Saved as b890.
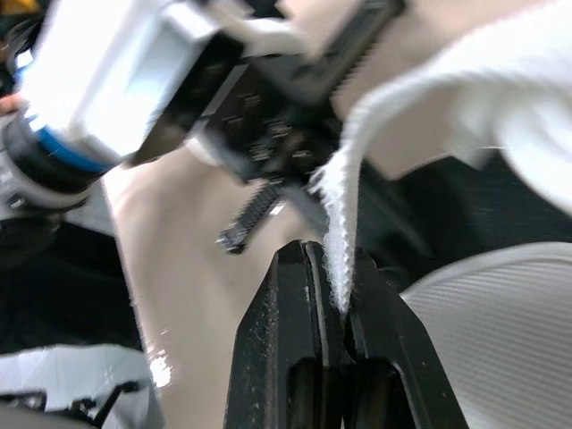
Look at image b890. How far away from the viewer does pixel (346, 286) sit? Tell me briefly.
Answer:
6.8 centimetres or so.
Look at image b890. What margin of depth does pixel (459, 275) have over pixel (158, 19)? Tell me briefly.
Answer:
Pixel (459, 275) sits 5.0 centimetres further back.
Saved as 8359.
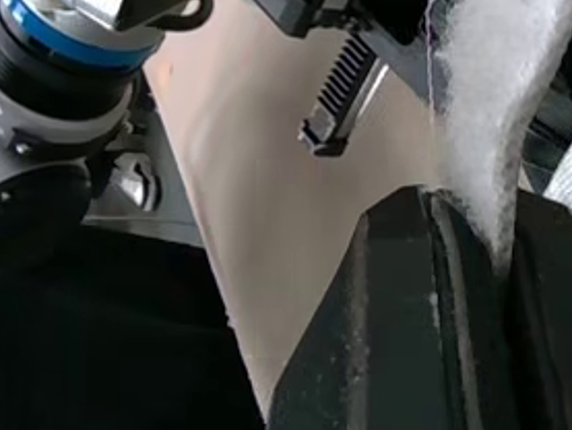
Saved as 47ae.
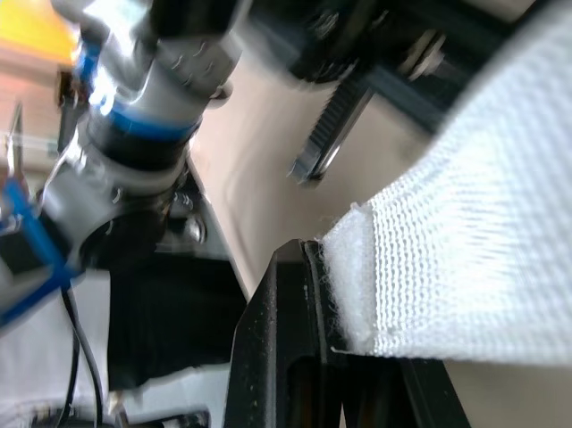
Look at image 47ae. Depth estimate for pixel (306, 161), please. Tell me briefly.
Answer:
11.9 centimetres.
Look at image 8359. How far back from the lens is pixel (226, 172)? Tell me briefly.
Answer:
That's 37.0 centimetres.
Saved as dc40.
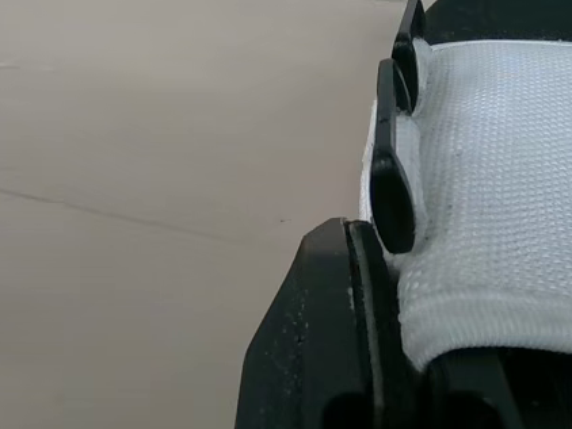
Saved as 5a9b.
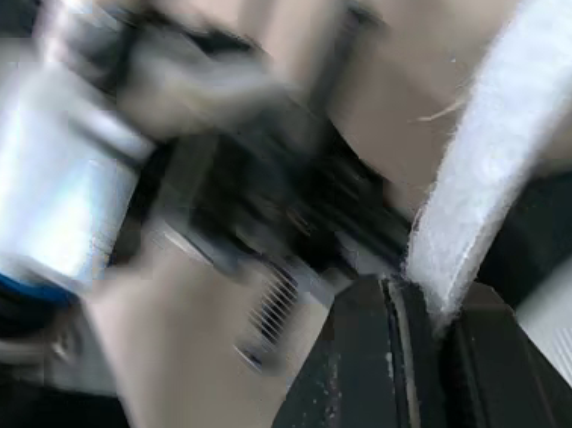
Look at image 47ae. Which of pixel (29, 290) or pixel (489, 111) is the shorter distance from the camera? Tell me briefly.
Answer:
Pixel (489, 111) is the nearer one.
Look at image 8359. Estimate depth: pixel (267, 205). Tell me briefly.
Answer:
I'd say 33.3 centimetres.
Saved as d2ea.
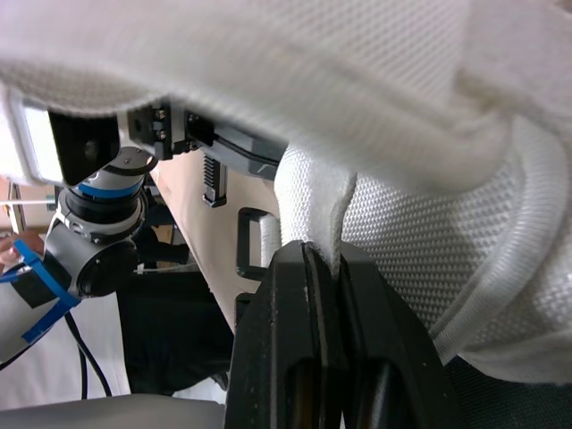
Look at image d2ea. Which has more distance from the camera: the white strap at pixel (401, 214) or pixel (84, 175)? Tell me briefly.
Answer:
Pixel (84, 175).
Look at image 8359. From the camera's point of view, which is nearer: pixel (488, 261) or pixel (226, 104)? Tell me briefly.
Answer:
pixel (488, 261)
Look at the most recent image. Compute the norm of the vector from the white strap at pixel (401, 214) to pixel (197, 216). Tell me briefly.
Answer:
Looks like 29.6 centimetres.
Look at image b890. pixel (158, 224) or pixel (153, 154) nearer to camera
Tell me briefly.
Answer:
Pixel (153, 154) is closer.
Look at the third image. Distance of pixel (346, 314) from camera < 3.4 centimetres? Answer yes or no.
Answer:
no
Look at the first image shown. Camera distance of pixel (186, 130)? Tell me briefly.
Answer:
That's 10.5 centimetres.
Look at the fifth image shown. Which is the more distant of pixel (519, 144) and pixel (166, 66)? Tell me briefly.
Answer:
Farther: pixel (166, 66)
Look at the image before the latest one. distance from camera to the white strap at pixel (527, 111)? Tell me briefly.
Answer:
6.8 centimetres from the camera.
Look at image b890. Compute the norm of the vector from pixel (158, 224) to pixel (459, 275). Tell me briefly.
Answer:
The distance is about 23.0 centimetres.
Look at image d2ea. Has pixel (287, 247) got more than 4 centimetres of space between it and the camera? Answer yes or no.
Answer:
yes
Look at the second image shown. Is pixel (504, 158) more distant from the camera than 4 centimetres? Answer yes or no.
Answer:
yes
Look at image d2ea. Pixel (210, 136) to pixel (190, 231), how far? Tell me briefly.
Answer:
The distance is about 22.1 centimetres.
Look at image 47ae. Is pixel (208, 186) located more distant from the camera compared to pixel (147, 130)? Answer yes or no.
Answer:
yes
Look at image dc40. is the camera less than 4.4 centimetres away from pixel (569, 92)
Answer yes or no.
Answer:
no
